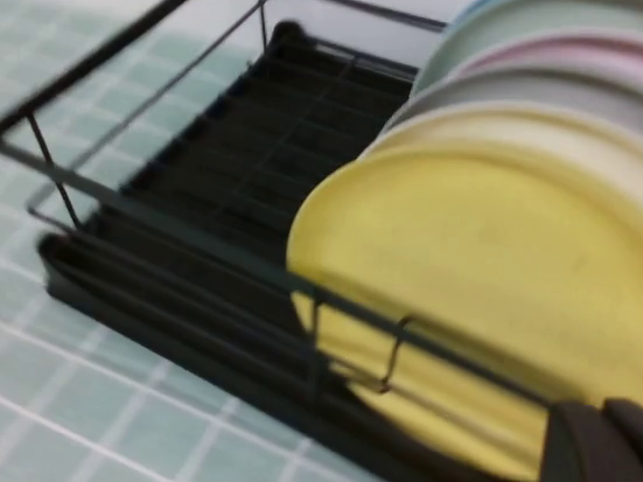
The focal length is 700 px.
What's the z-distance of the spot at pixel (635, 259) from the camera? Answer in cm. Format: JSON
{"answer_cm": 27.7}

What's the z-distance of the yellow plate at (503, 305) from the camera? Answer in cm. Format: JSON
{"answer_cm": 30.7}

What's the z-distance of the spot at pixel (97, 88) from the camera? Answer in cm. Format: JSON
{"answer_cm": 58.5}

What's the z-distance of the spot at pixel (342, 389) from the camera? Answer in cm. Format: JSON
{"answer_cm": 40.0}

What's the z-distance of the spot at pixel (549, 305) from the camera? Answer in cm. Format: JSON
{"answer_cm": 29.8}

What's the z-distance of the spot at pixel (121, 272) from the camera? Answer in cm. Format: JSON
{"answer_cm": 45.2}

